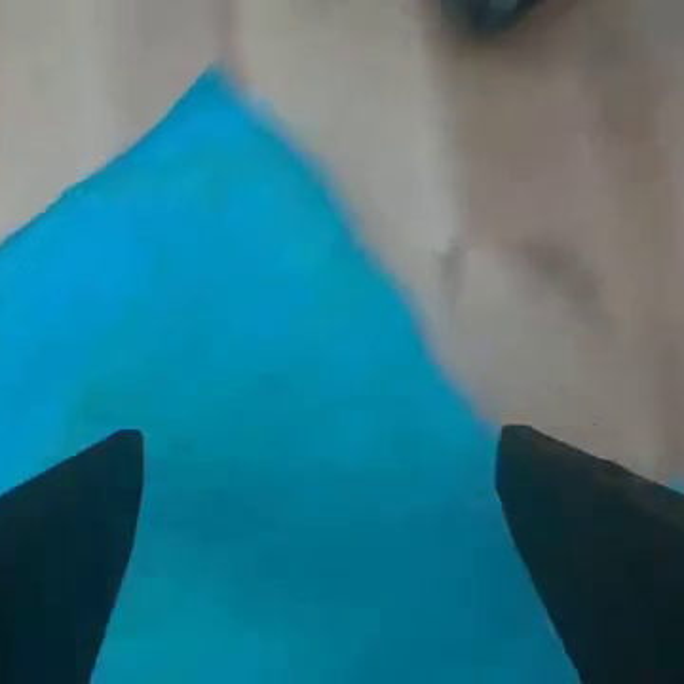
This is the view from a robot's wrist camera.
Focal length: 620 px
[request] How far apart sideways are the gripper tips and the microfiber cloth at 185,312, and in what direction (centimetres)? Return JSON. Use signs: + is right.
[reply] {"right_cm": -2.9}
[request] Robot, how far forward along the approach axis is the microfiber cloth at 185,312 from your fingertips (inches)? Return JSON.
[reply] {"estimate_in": 2.1}
